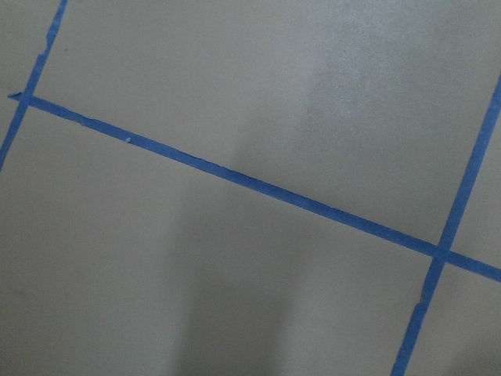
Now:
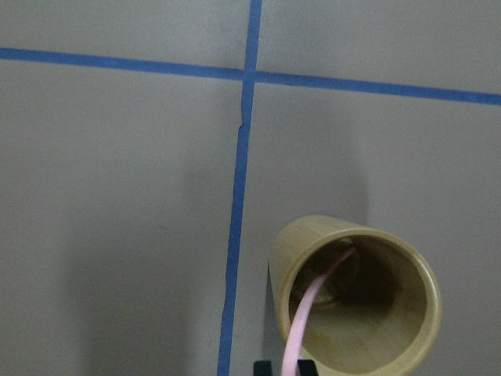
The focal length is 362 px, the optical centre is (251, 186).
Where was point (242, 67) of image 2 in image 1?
[436, 243]
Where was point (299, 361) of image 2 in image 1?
out of view
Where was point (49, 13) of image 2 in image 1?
[256, 138]
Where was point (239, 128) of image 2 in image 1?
[415, 304]
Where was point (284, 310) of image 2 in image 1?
out of view
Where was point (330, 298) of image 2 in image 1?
out of view
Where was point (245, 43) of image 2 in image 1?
[445, 218]
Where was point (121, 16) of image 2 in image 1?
[324, 158]
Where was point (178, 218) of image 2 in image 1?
out of view
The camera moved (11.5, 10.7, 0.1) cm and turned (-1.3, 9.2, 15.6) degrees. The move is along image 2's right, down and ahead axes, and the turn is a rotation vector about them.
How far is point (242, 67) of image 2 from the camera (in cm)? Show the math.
Same point in image 1: (436, 243)
Lens distortion: small
With the camera's turn undone = (436, 243) rotated by (1.3, -9.2, -15.6) degrees = (375, 190)
Parallax in x = 375 - 242 = 133 px
Pixels from centre = 375 - 251 = 124 px
Depth = (focal length × move right - pixels from centre × move ahead) / parallax = (362 × 11.5 - 124 × 0.1) / 133 = (4163 - 12.4) / 133 = 4150.6 / 133 = 31.2 cm
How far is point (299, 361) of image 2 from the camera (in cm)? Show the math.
Same point in image 1: out of view, so can't triangulate
Depth ≈ 16.1 cm
